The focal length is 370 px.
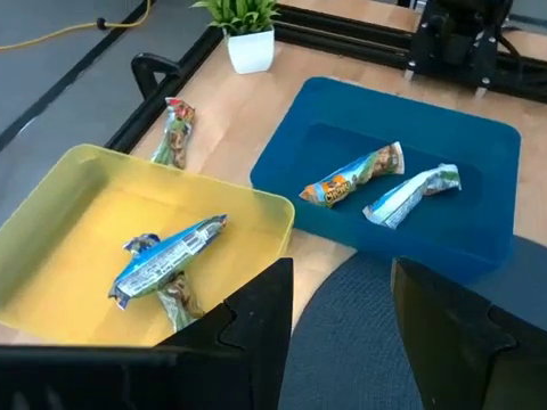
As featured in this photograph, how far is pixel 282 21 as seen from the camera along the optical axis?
63.0cm

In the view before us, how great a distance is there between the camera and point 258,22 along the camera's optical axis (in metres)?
0.495

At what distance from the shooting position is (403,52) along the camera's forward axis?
1.823ft

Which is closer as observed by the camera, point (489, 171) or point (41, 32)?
point (489, 171)

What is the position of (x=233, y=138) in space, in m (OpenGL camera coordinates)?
(-0.053, 0.089, -0.498)

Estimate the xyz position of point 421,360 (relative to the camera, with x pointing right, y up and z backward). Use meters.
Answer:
(0.034, -0.035, -0.081)

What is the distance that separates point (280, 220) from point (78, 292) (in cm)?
21.9

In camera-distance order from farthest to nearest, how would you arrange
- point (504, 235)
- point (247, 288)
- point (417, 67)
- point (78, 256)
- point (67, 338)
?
1. point (417, 67)
2. point (78, 256)
3. point (67, 338)
4. point (504, 235)
5. point (247, 288)

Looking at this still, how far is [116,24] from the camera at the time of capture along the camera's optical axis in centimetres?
225.7

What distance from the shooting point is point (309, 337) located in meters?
0.347

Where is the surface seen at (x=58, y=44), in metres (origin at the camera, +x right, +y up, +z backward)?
(-1.215, 0.909, -2.165)

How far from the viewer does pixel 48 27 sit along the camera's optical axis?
226.8 centimetres

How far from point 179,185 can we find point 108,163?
0.089 metres

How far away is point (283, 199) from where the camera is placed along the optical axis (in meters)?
0.359

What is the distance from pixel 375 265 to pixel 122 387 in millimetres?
371

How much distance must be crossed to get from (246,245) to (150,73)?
32.2cm

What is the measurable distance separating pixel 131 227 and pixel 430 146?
14.74 inches

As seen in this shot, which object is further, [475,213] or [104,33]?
[104,33]

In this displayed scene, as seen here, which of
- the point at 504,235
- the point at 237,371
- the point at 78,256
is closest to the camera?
the point at 237,371

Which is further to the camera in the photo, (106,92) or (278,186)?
(106,92)

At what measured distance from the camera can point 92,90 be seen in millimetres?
1925

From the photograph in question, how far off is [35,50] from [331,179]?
2367 millimetres

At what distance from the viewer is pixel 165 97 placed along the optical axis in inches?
20.89
